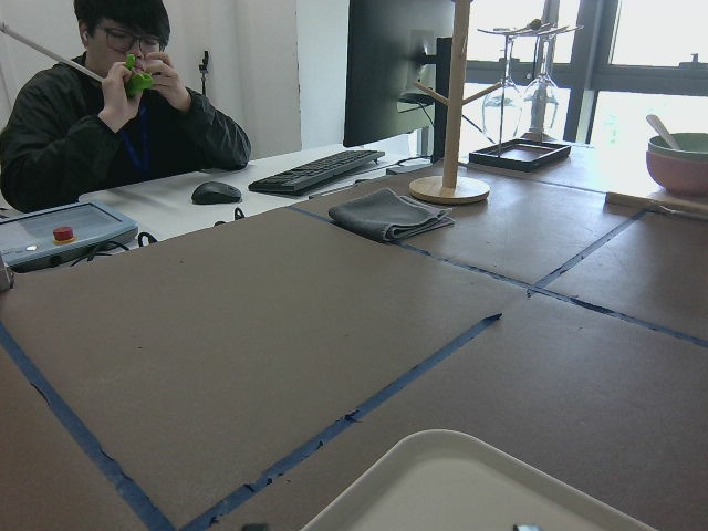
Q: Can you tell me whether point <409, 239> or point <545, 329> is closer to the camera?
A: point <545, 329>
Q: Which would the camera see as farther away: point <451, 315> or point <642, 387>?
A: point <451, 315>
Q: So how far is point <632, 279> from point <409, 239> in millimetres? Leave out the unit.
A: 252
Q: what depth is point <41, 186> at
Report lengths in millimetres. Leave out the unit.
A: 1057
